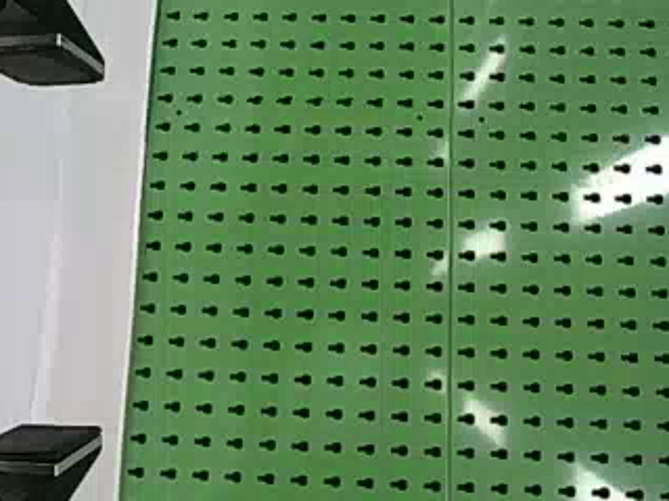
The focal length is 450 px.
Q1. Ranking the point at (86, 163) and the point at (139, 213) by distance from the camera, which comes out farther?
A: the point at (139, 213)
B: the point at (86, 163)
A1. A

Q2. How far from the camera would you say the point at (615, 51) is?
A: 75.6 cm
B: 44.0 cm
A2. A

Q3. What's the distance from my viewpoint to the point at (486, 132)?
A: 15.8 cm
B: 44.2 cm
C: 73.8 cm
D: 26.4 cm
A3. C

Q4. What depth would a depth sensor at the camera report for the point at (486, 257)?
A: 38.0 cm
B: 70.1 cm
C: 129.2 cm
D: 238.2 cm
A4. B

